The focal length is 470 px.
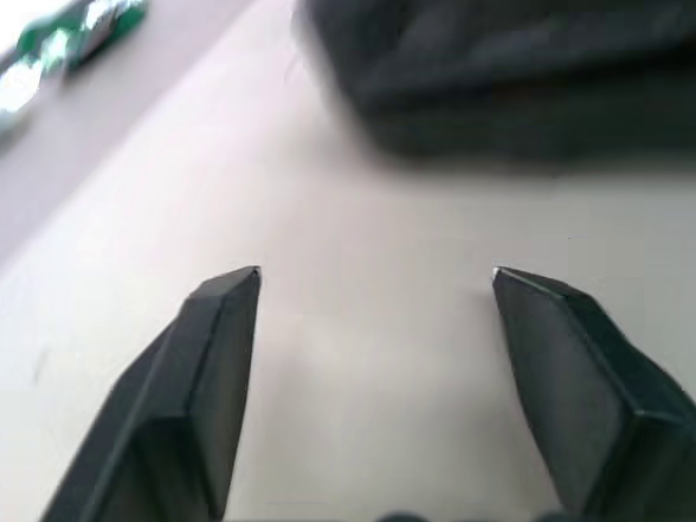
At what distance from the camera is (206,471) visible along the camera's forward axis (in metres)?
0.064

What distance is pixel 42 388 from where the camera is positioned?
148mm

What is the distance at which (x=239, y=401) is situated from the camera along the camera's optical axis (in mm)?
73

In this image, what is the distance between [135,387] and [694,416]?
0.074 m

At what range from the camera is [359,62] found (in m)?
0.154

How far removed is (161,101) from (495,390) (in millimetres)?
286

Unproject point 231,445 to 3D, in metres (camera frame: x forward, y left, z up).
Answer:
(0.071, 0.018, -0.028)

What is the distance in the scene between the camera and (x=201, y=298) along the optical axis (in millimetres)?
74

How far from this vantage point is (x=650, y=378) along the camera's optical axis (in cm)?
6.3

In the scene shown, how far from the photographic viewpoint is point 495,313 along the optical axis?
9.9 cm

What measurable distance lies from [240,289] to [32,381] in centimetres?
12.0

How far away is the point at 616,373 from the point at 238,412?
0.179ft

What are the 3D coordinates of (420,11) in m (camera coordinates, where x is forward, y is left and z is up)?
(0.161, -0.025, 0.087)

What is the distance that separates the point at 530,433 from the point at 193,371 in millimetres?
55

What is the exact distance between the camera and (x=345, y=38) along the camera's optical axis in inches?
6.55

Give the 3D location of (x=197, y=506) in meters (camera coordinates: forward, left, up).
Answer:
(0.066, 0.022, -0.035)

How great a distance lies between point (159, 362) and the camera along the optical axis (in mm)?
64
